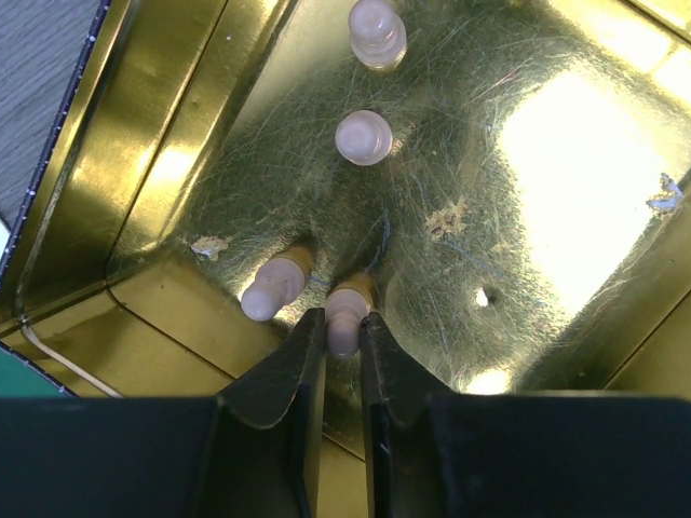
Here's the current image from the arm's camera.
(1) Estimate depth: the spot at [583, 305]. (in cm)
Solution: 14.8 centimeters.
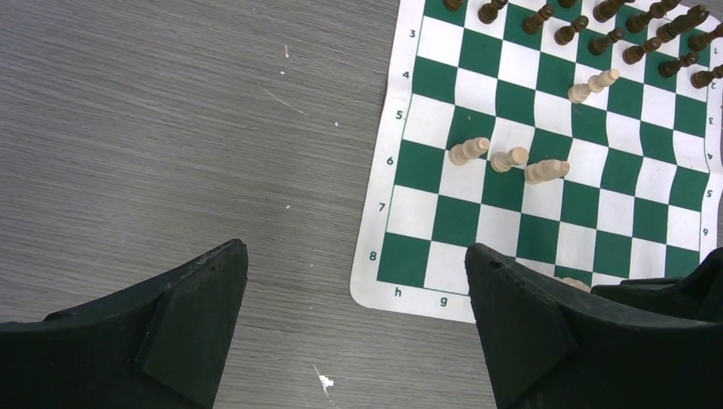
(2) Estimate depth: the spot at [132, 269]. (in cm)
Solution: 24.3 centimeters.
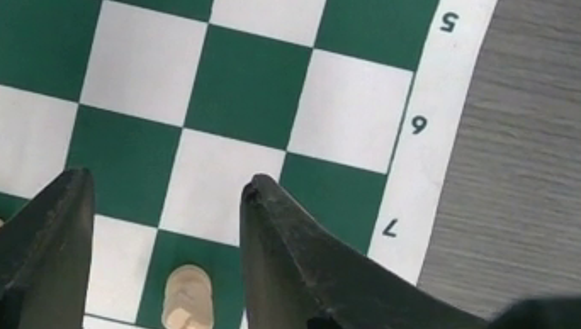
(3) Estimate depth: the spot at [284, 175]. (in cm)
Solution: 26.1 centimeters.
